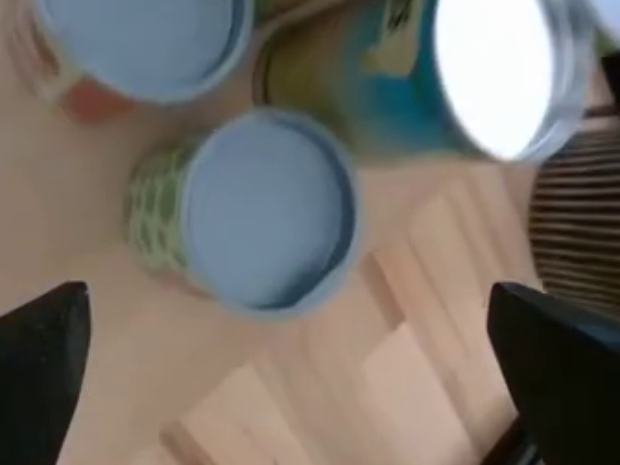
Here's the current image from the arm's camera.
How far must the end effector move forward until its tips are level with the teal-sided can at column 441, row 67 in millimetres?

67 mm

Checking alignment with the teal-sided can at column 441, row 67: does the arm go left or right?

right

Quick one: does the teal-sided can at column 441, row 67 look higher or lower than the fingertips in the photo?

higher

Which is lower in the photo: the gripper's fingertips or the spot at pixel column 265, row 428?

the spot at pixel column 265, row 428

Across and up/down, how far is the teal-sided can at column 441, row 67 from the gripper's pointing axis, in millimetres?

right 42 mm, up 33 mm

